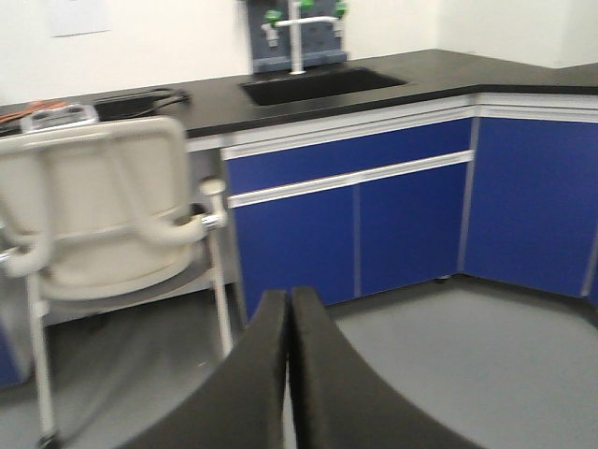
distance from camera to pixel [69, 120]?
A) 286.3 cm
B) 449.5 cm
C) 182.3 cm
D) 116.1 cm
D
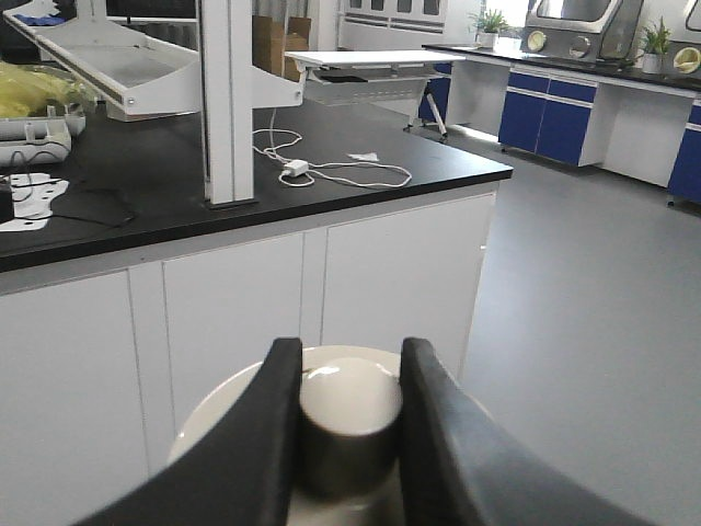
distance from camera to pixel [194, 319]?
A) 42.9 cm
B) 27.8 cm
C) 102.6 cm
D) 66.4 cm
C
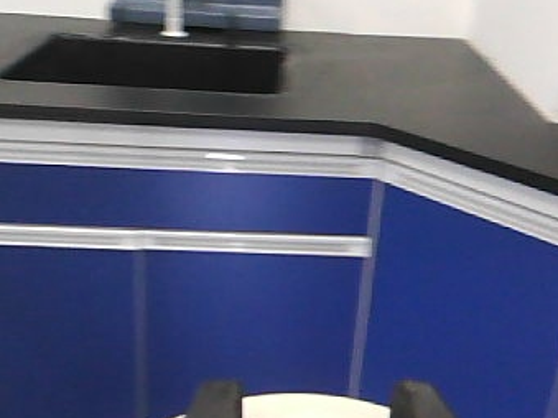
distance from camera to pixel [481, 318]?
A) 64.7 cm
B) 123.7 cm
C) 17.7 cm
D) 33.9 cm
B
